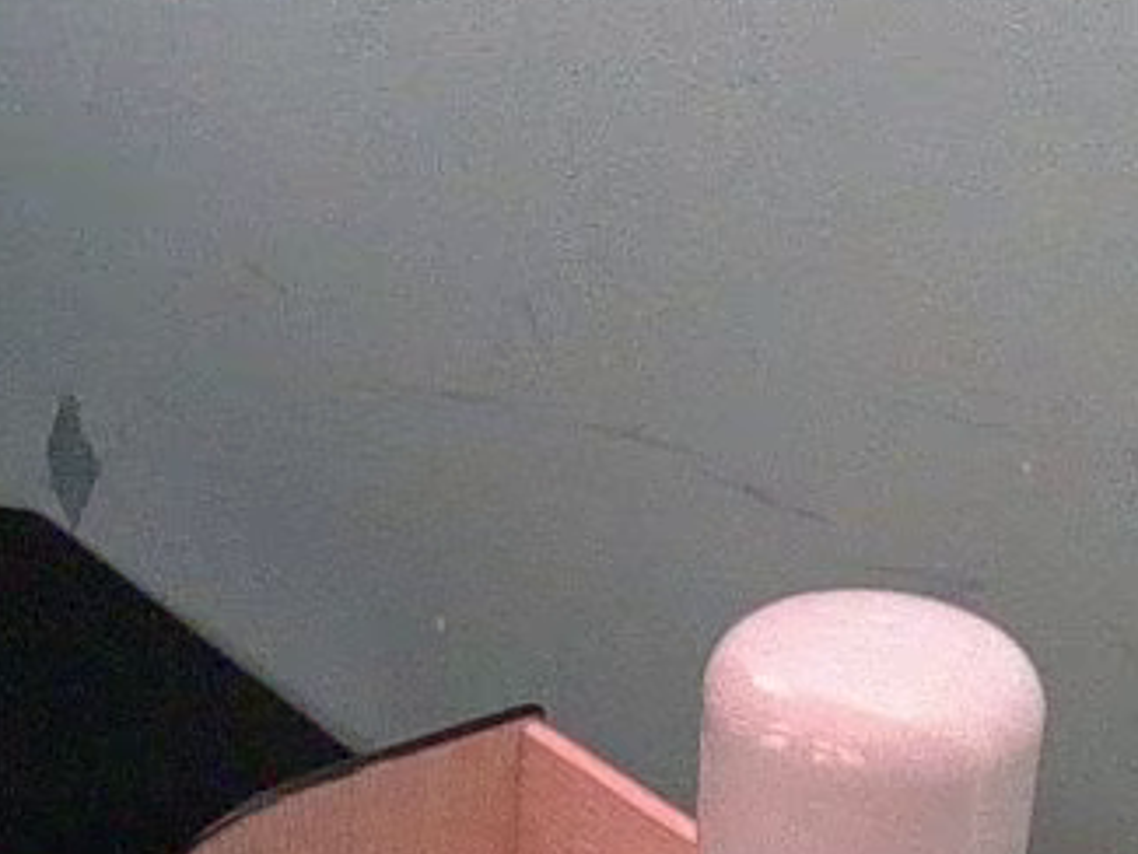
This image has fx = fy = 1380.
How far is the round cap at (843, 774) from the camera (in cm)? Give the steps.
Real span ≈ 3.1 cm
Edge pixels: (702, 768), (1031, 784)
Span in the image = sqrt((1031 - 702)^2 + (784 - 768)^2) = 329 px
Depth = focal length * real span / span in the image = 1380 * 3.1 / 329 = 13.0 cm
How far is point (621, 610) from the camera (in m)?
0.464
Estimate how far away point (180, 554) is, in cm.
70.0
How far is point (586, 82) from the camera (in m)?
0.420
